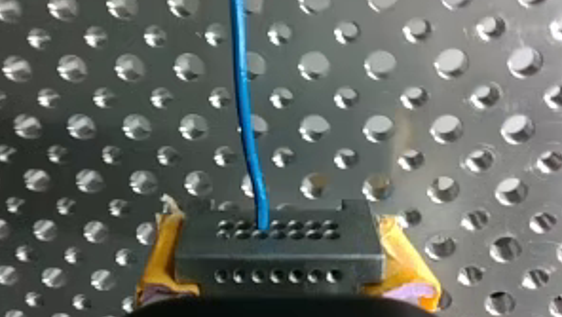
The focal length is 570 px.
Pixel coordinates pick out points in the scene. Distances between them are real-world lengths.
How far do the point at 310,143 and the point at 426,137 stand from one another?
3.6cm

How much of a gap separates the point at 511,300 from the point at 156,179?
0.413ft

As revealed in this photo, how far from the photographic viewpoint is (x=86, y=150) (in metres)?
0.197

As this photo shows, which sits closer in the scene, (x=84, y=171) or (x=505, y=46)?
(x=505, y=46)

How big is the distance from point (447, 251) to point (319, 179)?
0.158 ft

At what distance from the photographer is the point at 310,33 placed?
17.2 centimetres

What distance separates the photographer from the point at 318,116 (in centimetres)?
18.0

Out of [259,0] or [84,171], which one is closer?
[259,0]

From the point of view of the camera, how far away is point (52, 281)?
21.9cm

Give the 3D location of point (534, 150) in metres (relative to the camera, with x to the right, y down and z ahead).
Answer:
(0.076, -0.002, 0.173)

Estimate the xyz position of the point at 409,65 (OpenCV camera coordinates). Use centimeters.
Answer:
(3.8, -2.8, 17.1)

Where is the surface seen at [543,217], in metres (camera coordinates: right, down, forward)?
(0.082, 0.018, 0.181)

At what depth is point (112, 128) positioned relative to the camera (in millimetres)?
193

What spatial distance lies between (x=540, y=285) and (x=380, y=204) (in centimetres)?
5.8

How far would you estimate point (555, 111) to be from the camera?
6.64 inches

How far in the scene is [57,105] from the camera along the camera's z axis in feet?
0.633

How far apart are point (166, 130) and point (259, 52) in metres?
0.042

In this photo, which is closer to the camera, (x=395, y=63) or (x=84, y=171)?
(x=395, y=63)

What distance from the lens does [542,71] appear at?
0.166 m

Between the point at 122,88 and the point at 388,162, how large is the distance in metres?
0.090

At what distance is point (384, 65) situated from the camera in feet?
0.564
